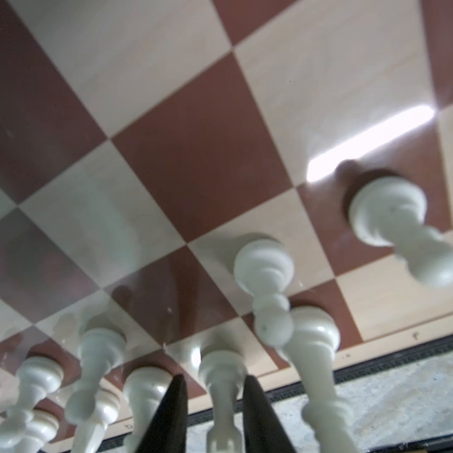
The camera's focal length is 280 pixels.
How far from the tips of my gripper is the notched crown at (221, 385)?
0.2 in
